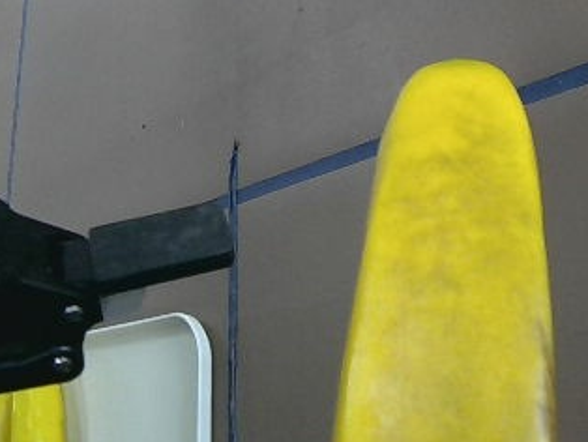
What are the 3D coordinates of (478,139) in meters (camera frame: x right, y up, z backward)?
(0.031, 0.014, -0.144)

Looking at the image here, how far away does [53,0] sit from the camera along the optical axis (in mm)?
892

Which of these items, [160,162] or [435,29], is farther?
[160,162]

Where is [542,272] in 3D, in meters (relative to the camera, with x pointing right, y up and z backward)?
(0.038, -0.008, -0.133)

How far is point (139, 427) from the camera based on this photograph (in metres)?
0.64

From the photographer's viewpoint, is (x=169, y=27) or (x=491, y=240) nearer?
(x=491, y=240)

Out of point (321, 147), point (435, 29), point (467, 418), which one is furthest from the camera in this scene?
point (321, 147)

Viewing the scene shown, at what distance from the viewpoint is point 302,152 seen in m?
0.54

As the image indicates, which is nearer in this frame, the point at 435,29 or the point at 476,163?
the point at 476,163

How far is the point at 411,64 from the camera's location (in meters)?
0.47

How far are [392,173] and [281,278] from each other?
0.39 m

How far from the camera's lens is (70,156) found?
0.81m

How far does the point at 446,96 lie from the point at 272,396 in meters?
0.40

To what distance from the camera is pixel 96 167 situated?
76.0cm

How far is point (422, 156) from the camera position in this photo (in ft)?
0.47

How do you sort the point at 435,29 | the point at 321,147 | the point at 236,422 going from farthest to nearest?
1. the point at 236,422
2. the point at 321,147
3. the point at 435,29

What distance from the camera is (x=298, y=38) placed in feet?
1.81

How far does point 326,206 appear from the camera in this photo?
511 millimetres

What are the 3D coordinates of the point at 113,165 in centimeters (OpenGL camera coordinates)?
(-15.0, 4.7, -73.5)

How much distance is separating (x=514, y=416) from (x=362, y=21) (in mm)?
412

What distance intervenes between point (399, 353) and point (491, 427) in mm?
16

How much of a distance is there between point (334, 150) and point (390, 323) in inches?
15.23
